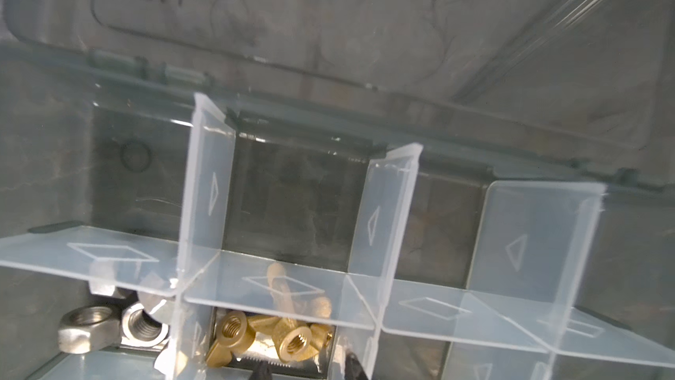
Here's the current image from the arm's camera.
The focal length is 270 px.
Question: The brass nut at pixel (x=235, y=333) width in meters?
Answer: 0.02m

